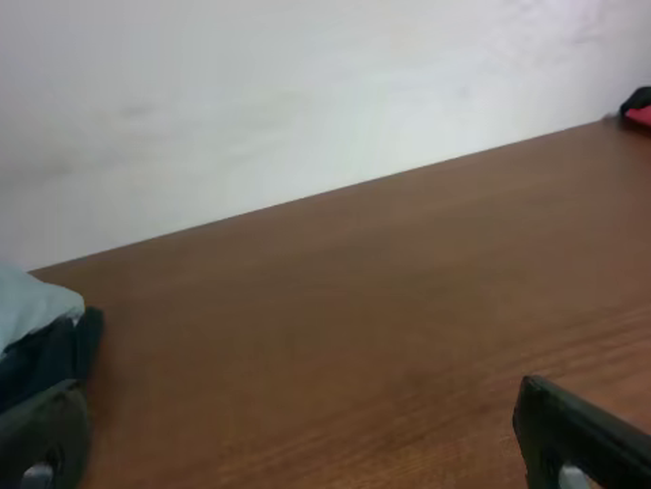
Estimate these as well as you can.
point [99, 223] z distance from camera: 58 centimetres
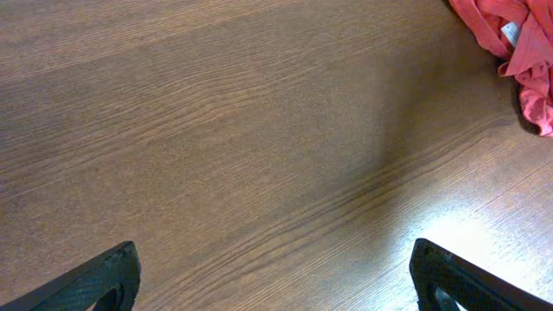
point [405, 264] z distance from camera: 31 centimetres
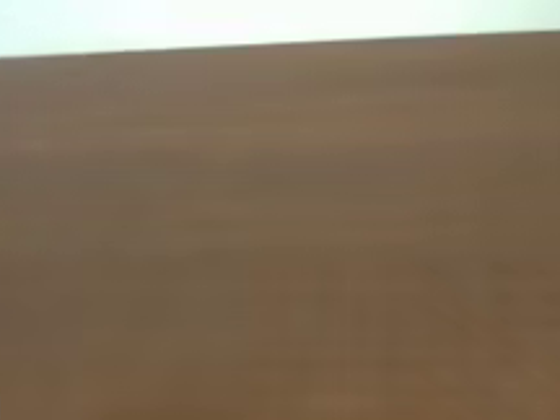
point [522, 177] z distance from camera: 43 centimetres
